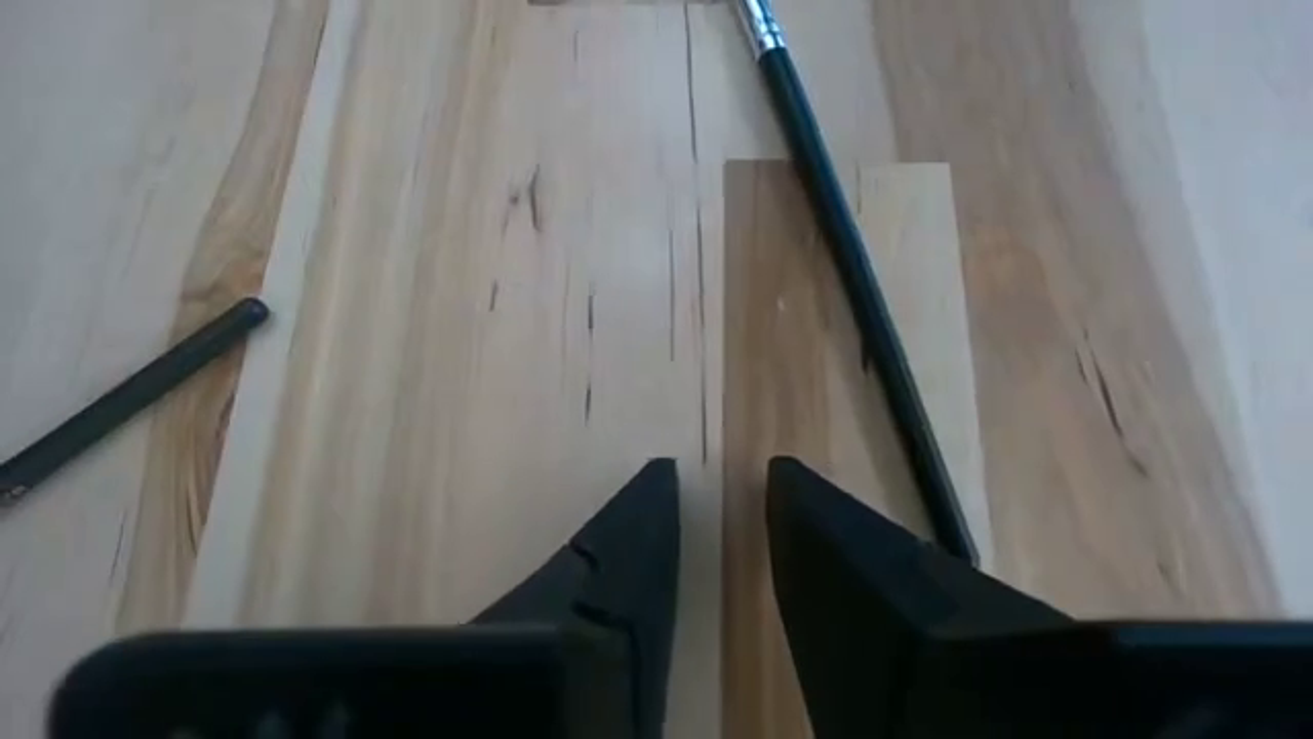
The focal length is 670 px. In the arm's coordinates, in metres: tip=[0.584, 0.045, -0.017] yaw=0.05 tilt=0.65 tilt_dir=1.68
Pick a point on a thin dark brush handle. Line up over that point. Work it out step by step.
Thin dark brush handle: at (883, 347)
Spot straight below the gripper: (732, 483)
Gap right in the picture ≈ 0.026 m
Gap up in the picture ≈ 0.023 m
Picture right, in the arm's axes = (cos(yaw), sin(yaw)) = (cos(0.05), sin(0.05)) = (0.999, 0.050)
Picture up, in the arm's axes = (-sin(yaw), cos(yaw)) = (-0.050, 0.999)
Move = gap right × picture right + gap up × picture up = 0.026 × (0.999, 0.050) + 0.023 × (-0.050, 0.999) = (0.025, 0.024) m
New position = tip + move = (0.584, 0.045) + (0.025, 0.024) = (0.609, 0.069) m
Distance to move = √(0.025² + 0.024²) = 0.035 m
Already lined up (within 0.02 m)? 0.035 ≥ 0.02, so no
